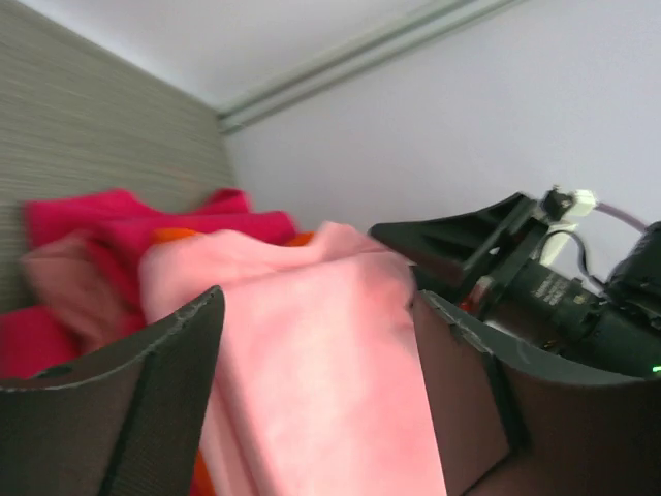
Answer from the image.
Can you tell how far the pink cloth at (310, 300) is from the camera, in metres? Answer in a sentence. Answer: In camera coordinates, the pink cloth at (310, 300) has a depth of 0.227 m.
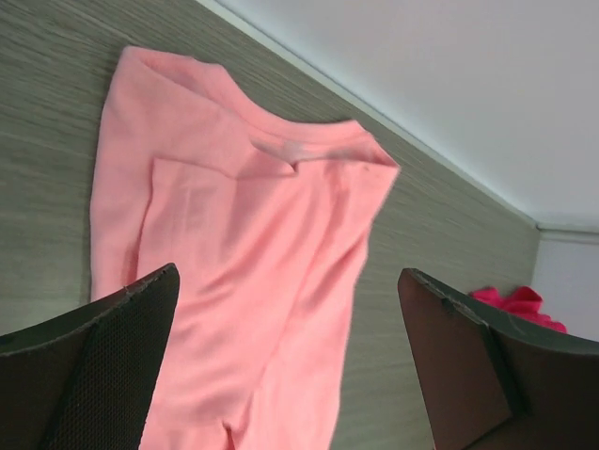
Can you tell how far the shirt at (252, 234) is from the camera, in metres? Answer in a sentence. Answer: In camera coordinates, the shirt at (252, 234) has a depth of 0.262 m.
